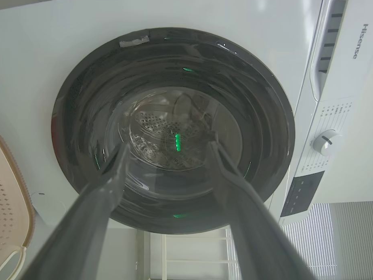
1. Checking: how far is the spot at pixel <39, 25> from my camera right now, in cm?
32.0
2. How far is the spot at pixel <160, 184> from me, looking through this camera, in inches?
21.4
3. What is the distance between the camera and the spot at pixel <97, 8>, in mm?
310
